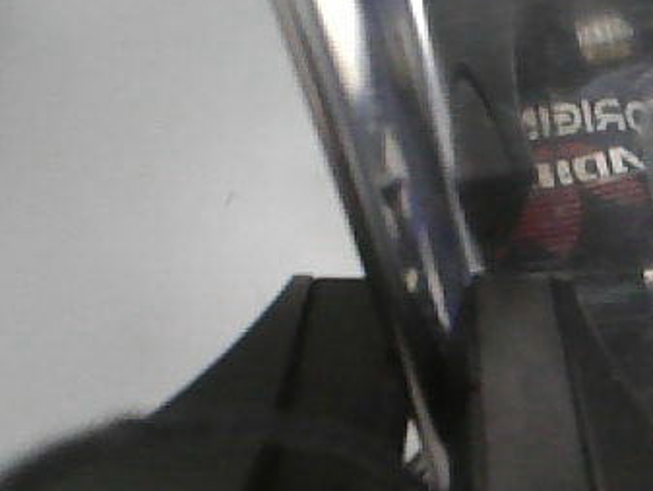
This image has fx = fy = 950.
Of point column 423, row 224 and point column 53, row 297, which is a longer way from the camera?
Looks like point column 53, row 297.
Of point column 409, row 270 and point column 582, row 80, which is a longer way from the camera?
Looks like point column 582, row 80.
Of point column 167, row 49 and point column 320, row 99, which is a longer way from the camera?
Looks like point column 167, row 49.
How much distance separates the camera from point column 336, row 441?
Roughly 8.4 cm from the viewpoint.
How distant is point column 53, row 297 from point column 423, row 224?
Just about 97.0 cm.
